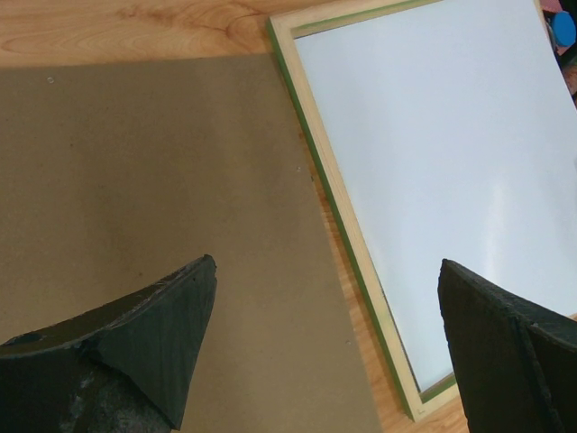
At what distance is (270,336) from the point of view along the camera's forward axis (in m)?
0.349

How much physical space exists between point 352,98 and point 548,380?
13.96 inches

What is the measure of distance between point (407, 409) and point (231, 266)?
0.818 feet

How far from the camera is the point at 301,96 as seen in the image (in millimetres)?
370

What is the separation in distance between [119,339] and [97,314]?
0.049ft

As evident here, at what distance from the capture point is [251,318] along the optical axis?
344mm

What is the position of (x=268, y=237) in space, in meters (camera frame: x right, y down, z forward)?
(-0.018, 0.019, 0.358)

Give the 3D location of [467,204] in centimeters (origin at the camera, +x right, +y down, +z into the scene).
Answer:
(20.1, -1.4, 42.1)

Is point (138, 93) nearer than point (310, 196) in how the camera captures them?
Yes

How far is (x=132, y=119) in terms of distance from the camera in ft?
1.067

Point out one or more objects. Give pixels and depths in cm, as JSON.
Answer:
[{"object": "backing board", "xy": [120, 180], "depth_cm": 31.7}]

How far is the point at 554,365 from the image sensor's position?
68 mm

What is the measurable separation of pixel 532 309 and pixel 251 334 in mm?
280

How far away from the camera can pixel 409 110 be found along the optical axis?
407mm

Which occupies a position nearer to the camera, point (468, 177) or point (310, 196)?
point (310, 196)

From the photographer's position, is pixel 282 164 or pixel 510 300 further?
pixel 282 164

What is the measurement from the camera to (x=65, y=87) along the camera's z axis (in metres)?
0.310

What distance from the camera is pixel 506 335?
0.088 metres
